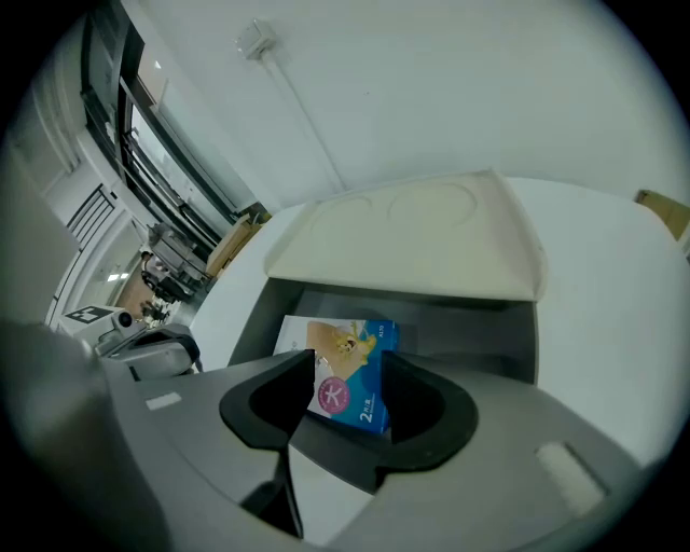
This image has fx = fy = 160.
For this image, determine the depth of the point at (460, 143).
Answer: Approx. 275 mm
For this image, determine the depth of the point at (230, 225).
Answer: Approx. 1444 mm
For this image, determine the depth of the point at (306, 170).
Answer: Approx. 464 mm
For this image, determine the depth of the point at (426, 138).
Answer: Approx. 297 mm
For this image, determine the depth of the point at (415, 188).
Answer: Approx. 152 mm
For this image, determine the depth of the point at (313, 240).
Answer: Approx. 176 mm
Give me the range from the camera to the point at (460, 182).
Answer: Approx. 126 mm
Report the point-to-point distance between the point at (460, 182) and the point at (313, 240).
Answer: Approx. 163 mm
